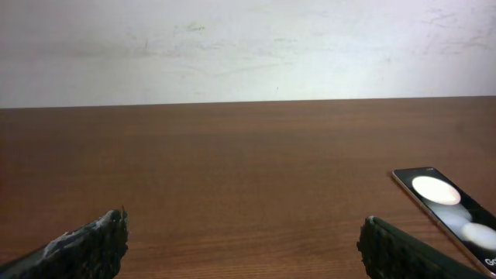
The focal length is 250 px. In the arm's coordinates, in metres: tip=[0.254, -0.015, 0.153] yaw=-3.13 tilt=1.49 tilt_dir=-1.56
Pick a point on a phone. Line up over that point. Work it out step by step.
Phone: at (466, 221)
Where the gripper would land: below the image
Offset right in the image ≈ 0.263 m
Offset up in the image ≈ 0.144 m
Image right, in the arm's axes = (cos(yaw), sin(yaw)) = (cos(-3.13), sin(-3.13)) = (-1.000, -0.012)
Image up, in the arm's axes = (-sin(yaw), cos(yaw)) = (0.012, -1.000)
Move = offset right × image right + offset up × image up = 0.263 × (-1.000, -0.012) + 0.144 × (0.012, -1.000) = (-0.261, -0.147) m
Target = tip + move = (0.254, -0.015) + (-0.261, -0.147) = (-0.007, -0.162) m
Distance to move = √((-0.261)² + (-0.147)²) = 0.300 m
Lined up already (within 0.02 m)? 0.300 ≥ 0.02, so no
